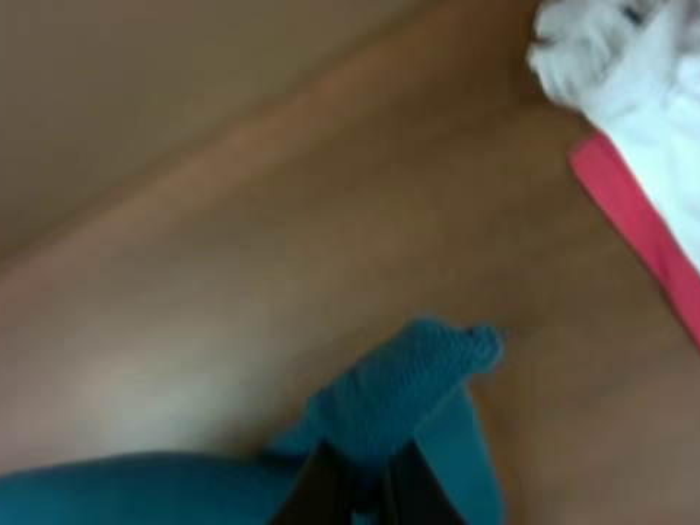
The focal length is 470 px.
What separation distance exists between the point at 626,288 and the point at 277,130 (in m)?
0.321

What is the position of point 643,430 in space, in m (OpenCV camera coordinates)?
(0.206, 0.118, 0.319)

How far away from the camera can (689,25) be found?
0.315m

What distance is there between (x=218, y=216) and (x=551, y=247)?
293 mm

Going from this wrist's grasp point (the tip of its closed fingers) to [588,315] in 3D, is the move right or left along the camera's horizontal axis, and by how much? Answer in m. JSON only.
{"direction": "right", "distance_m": 0.172}

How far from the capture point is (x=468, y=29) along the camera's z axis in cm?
39.9

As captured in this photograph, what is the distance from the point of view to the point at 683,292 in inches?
12.65

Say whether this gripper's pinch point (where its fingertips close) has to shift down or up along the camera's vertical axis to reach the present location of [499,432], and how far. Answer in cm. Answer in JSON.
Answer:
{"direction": "down", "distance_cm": 9.3}

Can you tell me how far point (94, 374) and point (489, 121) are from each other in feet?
1.409

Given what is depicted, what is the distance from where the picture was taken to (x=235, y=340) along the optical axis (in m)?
0.423

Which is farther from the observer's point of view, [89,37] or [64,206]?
[64,206]

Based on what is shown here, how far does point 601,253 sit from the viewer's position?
344 millimetres

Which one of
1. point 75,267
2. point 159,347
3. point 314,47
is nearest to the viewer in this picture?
point 314,47

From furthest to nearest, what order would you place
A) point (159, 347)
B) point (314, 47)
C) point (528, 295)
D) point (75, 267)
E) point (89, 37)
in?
point (75, 267), point (159, 347), point (314, 47), point (528, 295), point (89, 37)

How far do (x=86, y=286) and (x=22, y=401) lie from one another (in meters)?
0.132

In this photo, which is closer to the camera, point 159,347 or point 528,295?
point 528,295

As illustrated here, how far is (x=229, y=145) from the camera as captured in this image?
45.2 cm

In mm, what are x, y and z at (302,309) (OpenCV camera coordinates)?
(-40, 41, 408)

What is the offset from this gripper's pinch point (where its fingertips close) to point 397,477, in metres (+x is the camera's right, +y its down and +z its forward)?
(0.002, -0.005, -0.030)

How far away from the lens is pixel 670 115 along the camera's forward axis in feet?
1.053

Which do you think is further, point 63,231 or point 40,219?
point 63,231

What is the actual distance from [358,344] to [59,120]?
28.0 centimetres

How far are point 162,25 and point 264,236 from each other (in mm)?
181

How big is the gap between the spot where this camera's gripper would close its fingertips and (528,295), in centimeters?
29.2

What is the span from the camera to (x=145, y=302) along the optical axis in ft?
1.499

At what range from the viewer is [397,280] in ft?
1.270

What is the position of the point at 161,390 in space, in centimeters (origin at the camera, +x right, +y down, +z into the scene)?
(-17.1, 11.6, 43.8)
